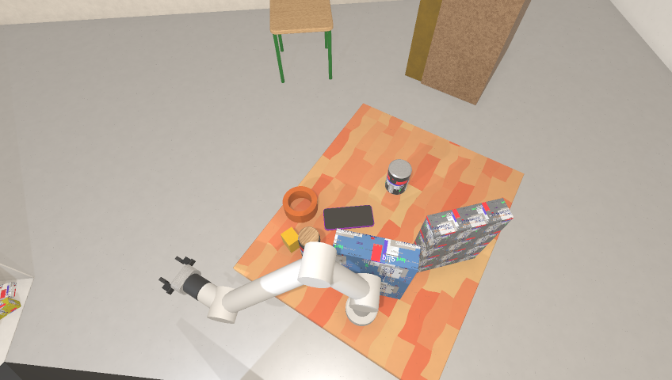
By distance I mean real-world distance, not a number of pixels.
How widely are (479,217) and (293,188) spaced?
1.896 feet

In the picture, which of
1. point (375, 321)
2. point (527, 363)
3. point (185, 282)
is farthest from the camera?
point (527, 363)

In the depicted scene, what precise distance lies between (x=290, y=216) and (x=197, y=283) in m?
0.340

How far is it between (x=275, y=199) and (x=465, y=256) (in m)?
1.441

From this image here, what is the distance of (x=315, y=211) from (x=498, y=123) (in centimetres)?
197.2

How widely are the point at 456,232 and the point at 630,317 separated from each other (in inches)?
68.86

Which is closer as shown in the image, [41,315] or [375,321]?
[375,321]

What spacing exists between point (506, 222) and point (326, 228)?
52.1 cm

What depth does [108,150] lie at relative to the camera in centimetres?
244.7

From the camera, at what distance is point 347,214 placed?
3.744 ft

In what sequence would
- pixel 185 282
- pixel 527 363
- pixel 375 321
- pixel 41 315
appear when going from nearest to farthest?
pixel 185 282 → pixel 375 321 → pixel 527 363 → pixel 41 315

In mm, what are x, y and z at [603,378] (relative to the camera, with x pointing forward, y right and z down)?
(1713, 1307, 923)

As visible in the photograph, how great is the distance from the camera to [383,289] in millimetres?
960

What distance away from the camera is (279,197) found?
88.45 inches

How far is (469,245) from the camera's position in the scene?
3.086 feet

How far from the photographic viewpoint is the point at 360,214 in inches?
44.86

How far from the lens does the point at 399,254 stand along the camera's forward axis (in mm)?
796

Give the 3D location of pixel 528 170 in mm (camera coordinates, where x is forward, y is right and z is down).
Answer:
(2343, 1284, -130)

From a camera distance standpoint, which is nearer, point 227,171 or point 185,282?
point 185,282

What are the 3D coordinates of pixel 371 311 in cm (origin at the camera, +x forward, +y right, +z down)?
(83.1, 8.4, 28.8)

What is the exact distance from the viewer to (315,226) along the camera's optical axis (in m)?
1.129

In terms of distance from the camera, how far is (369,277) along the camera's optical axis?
2.696 feet
